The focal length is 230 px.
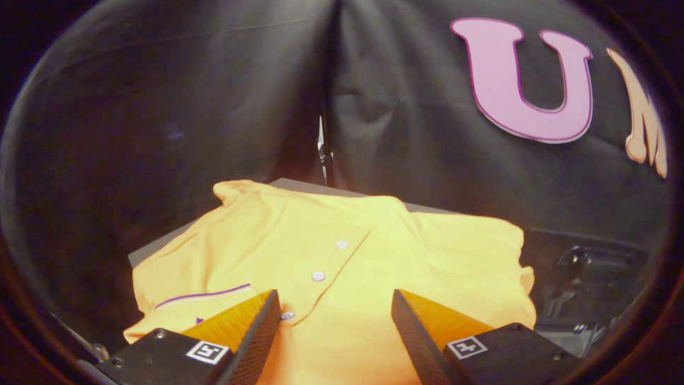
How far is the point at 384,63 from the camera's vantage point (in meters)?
0.43

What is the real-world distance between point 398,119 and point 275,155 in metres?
0.29

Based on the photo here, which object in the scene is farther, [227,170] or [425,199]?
[425,199]

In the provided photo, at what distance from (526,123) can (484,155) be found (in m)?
0.13

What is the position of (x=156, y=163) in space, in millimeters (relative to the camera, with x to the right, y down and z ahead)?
(-315, -60, 299)

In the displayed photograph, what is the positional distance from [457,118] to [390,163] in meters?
0.20

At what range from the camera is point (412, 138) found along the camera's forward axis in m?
0.49

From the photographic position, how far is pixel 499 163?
1.291 feet

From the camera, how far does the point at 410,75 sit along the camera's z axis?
0.42 metres

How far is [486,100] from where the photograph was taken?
13.84 inches

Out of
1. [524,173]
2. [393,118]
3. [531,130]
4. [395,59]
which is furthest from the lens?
[393,118]

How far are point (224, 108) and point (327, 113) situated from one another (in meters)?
0.26

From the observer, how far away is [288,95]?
16.99 inches

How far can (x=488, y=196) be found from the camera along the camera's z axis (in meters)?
0.44

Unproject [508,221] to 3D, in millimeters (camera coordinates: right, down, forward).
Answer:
(379, 71, 423)

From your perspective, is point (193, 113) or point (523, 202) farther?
point (523, 202)

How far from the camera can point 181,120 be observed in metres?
0.31

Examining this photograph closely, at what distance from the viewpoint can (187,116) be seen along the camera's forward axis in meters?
0.31

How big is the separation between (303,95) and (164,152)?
31.2 centimetres

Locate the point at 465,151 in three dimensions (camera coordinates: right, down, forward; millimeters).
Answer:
(260, -102, 432)

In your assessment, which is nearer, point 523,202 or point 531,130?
point 531,130

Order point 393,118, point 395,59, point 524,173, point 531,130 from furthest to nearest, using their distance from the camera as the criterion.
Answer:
1. point 393,118
2. point 395,59
3. point 524,173
4. point 531,130

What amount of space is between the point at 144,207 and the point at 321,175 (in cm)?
44.1
